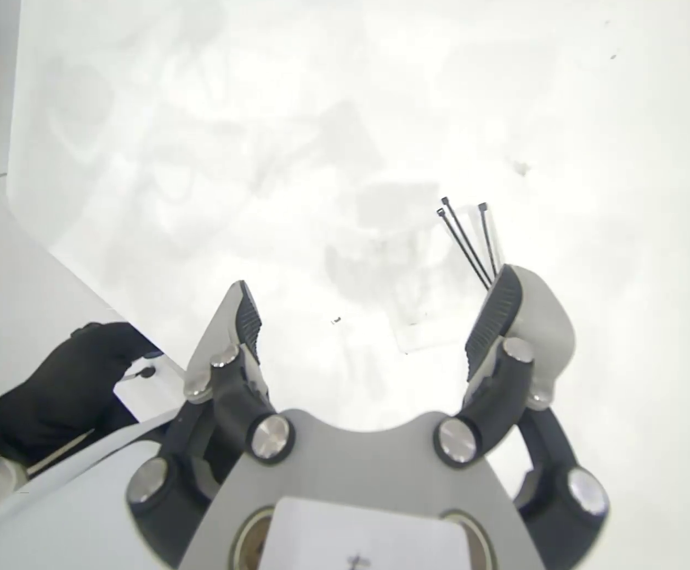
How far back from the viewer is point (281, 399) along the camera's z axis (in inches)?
12.26

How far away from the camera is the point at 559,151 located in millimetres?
155

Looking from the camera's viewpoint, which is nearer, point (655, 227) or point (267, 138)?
point (655, 227)

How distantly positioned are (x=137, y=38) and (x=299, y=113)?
188 millimetres

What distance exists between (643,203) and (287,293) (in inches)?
11.77

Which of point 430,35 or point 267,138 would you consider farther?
point 267,138

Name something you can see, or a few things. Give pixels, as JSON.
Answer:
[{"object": "clear sheet", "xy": [426, 328]}]

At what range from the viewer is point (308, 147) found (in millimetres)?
213

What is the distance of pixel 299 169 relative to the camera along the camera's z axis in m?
0.222

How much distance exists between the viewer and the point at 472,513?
0.163 ft

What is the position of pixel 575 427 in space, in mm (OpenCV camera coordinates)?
(203, 124, 210)

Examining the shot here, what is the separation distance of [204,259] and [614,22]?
0.389 metres

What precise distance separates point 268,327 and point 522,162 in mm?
285

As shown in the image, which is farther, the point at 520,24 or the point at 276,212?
the point at 276,212

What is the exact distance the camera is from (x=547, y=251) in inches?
6.91

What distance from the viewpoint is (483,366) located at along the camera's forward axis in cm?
7.7

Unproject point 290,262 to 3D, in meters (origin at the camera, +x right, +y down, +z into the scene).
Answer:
(-0.054, -0.024, 0.254)

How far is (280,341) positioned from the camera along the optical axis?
0.287 metres
